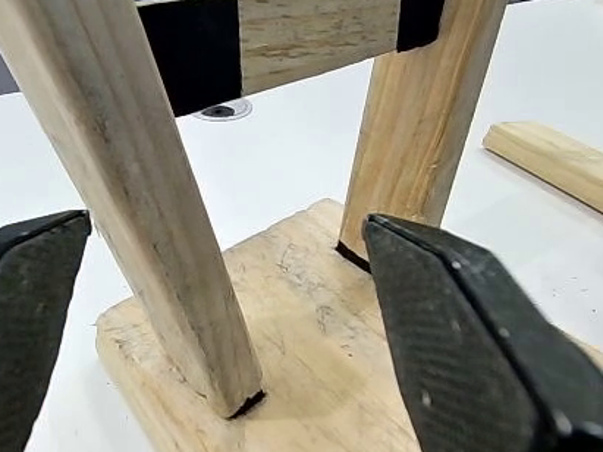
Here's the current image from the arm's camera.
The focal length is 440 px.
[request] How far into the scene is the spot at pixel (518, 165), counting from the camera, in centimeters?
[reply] 33.6 cm
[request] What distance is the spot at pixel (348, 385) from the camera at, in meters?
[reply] 0.157 m
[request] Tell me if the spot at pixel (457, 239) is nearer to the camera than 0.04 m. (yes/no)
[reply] no
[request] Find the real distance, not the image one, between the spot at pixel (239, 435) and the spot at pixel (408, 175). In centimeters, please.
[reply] 11.1 cm
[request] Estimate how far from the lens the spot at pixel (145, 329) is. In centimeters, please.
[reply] 16.5 cm
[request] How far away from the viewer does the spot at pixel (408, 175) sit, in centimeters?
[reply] 17.9 cm
